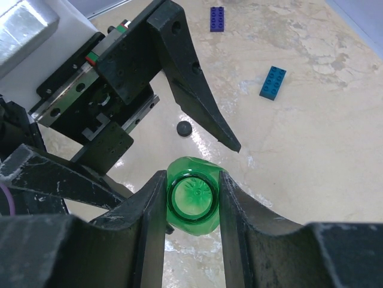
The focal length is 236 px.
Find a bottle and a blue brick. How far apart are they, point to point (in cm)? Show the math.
Bottle: at (191, 227), depth ≈ 14.7 cm
Blue brick: at (273, 83), depth ≈ 46.6 cm
Difference in the image plane ≈ 23.6 cm
Depth difference = 46.6 − 14.7 = 31.9 cm
Total distance = √(difference in the image plane² + depth difference²) = √(23.6² + 31.9²) = 39.7 cm
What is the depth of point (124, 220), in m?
0.075
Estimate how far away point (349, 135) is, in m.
0.444
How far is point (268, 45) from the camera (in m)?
0.514
